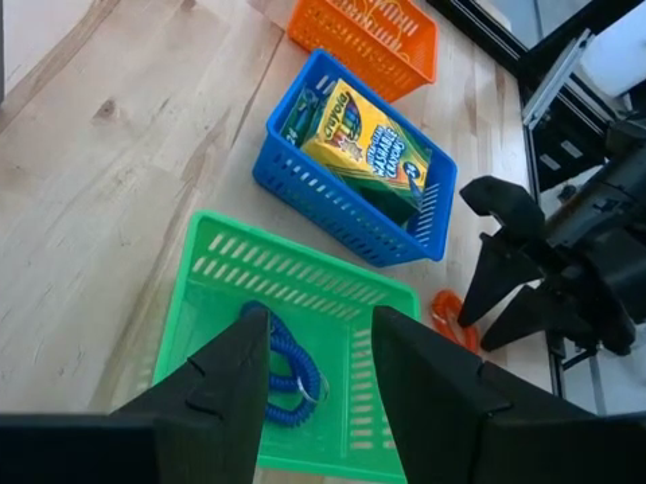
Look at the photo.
Please report the left/right offset of the green basket @ (x=244, y=266) from the gripper. Answer in centimeters. Reply in plain English.
Answer: About 3 cm left.
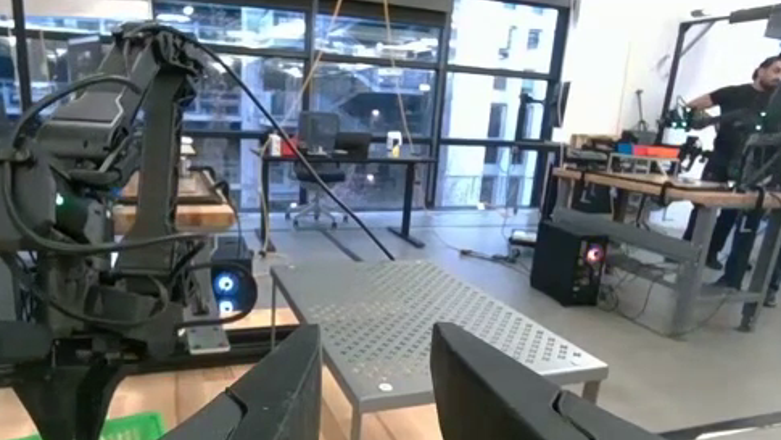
Please report the left/right offset of the green tray @ (x=132, y=431) from the gripper. Answer in centimeters. Reply in plain English.
Answer: About 19 cm left.
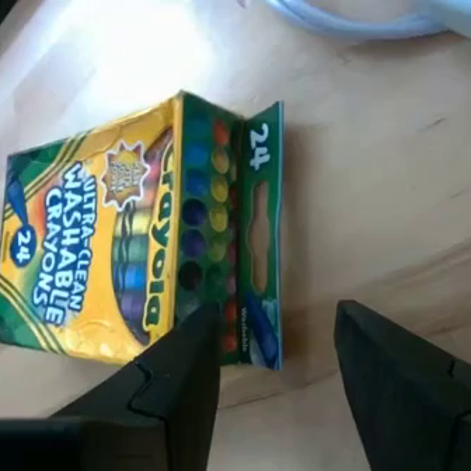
Please report the left/right offset of the yellow-green crayon box @ (x=122, y=250) from the gripper. Answer in centimeters. Reply in plain English.
Answer: About 4 cm left.
